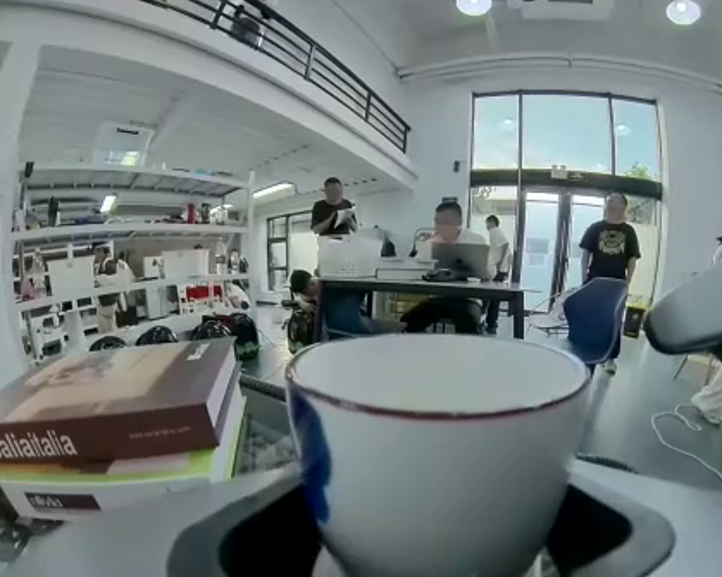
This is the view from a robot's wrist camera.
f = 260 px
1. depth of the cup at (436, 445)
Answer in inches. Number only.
2.2
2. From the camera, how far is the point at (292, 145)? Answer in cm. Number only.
390.4
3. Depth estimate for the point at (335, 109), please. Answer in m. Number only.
3.082
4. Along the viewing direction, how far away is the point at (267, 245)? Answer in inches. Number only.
325.7
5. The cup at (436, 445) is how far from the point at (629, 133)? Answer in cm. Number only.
606.4
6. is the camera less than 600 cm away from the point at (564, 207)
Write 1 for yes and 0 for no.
1
